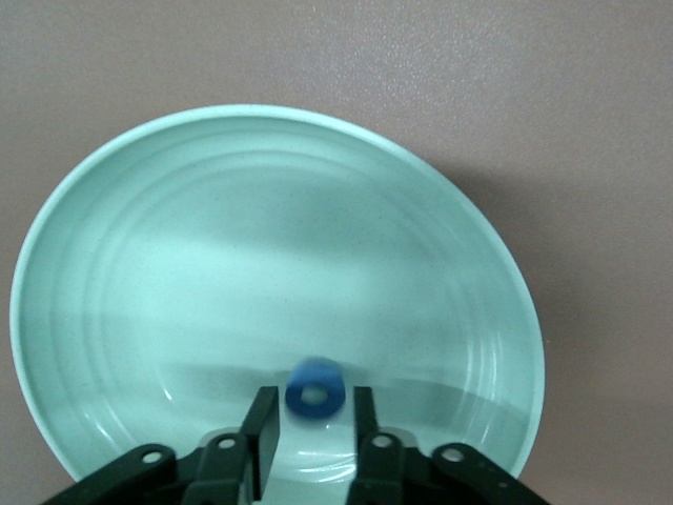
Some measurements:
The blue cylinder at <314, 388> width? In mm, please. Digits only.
23

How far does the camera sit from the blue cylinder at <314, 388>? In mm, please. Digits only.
162

